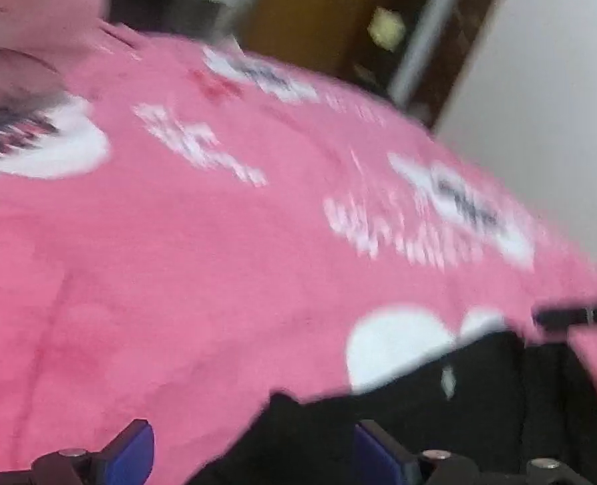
Q: quick check: the point at <376, 300> or the point at <203, 325> closer to cam?
A: The point at <203, 325>.
Q: What's farther from the viewpoint: the point at <591, 294> or the point at <402, 13>?
A: The point at <402, 13>.
Q: Is the point at <465, 389> more in the foreground than the point at <322, 22>?
A: Yes.
Q: Distance of the point at <249, 318> from the lens in mm?
A: 241mm.
